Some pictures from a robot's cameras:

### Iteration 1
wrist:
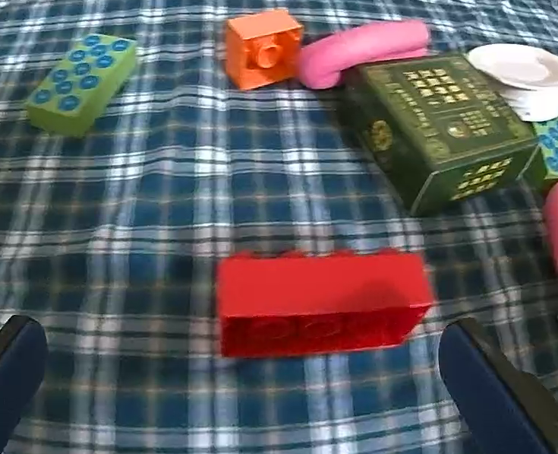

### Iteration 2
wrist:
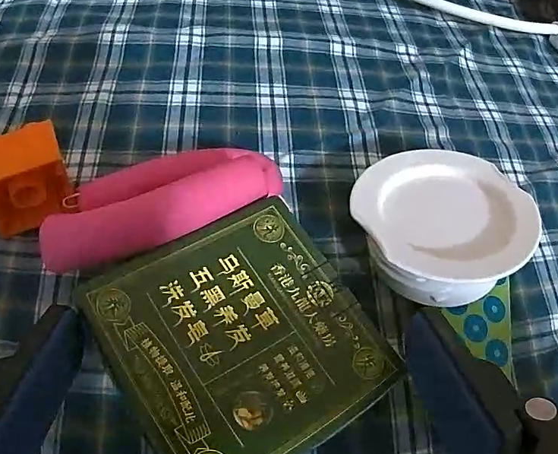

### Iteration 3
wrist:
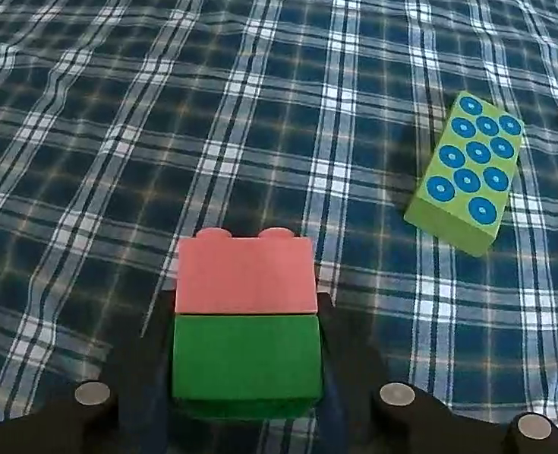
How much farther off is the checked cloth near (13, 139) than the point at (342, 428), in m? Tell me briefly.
Around 0.080 m, I think.
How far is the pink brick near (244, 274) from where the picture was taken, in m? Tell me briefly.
0.105 m, roughly.
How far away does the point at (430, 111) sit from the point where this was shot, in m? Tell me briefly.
Approximately 0.180 m.
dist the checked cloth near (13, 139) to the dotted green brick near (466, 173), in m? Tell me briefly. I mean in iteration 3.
Estimated: 0.165 m.
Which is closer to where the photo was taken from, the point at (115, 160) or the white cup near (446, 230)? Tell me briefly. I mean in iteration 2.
Closer: the white cup near (446, 230)
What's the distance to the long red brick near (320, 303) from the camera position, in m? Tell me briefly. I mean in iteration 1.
About 0.131 m from the camera.
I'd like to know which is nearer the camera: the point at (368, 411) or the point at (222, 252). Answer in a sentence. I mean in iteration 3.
The point at (368, 411) is in front.
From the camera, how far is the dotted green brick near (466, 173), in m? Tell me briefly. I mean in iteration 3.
Looks like 0.146 m.
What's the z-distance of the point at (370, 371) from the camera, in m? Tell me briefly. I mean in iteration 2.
Roughly 0.114 m.
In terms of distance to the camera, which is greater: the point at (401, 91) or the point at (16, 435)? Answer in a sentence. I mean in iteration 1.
I'd go with the point at (401, 91).
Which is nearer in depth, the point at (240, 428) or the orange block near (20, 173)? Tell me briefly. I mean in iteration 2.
the point at (240, 428)
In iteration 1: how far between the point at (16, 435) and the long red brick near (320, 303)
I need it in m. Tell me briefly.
Looks like 0.106 m.
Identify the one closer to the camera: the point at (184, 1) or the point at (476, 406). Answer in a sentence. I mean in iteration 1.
The point at (476, 406) is nearer.
